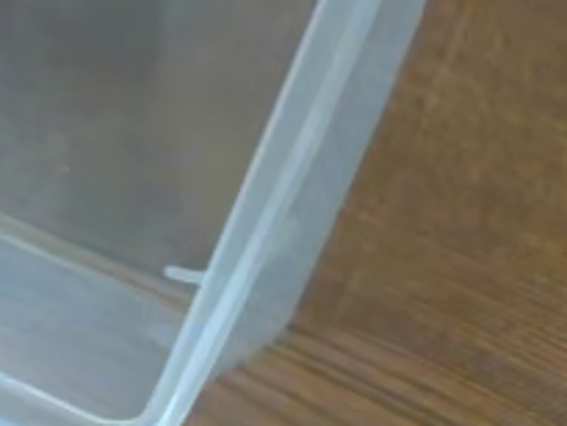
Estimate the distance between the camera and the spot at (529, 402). ~0.228 m
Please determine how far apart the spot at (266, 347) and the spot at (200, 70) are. ~0.078 m
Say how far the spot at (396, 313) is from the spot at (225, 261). ~0.101 m
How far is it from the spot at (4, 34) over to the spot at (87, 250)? ~0.066 m
